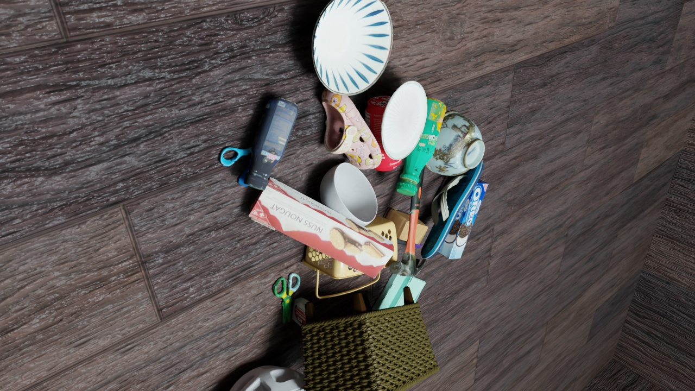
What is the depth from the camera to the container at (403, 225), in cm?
120.5
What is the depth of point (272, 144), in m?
0.829
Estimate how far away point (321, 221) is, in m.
0.908
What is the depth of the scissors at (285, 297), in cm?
108.4
